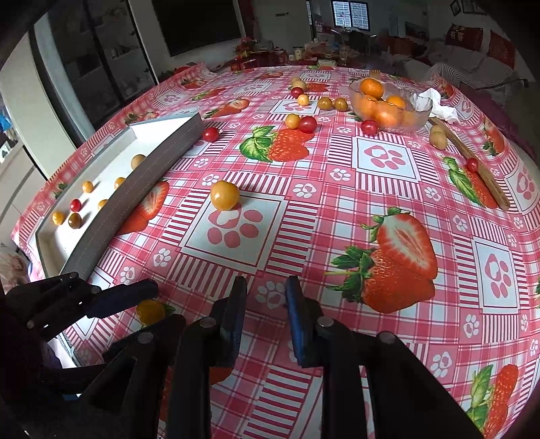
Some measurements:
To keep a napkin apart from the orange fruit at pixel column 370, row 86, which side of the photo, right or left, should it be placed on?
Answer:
left
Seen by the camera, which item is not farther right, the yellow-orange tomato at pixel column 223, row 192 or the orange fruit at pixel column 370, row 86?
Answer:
the yellow-orange tomato
